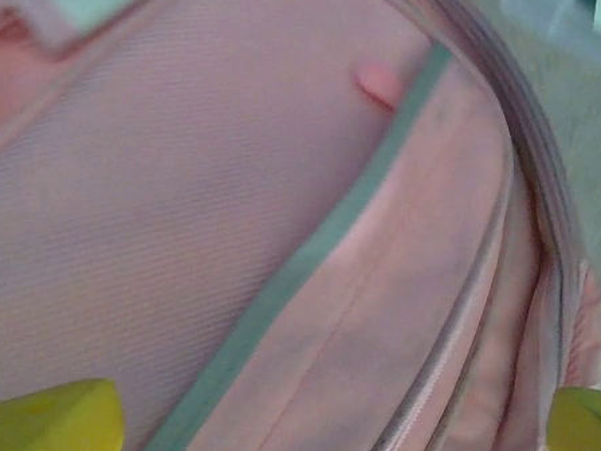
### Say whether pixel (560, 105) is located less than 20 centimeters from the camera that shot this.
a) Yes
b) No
b

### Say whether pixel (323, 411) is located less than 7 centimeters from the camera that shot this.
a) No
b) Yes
a

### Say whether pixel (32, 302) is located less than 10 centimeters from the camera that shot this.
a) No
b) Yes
a

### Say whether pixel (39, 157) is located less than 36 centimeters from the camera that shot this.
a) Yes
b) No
a

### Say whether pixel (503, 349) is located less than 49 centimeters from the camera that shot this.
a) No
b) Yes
b

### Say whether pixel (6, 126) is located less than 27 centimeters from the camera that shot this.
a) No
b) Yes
b

